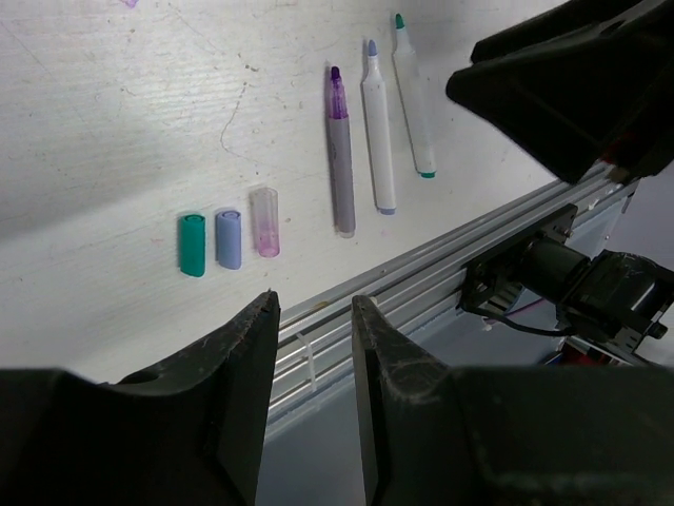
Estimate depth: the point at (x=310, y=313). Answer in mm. 308mm
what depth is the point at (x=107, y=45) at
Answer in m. 0.152m
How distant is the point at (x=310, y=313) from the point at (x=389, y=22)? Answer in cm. 19.5cm
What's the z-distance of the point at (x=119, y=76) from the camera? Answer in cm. 15.8cm
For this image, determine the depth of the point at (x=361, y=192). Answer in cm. 27.2cm
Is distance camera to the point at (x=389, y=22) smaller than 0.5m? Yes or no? Yes
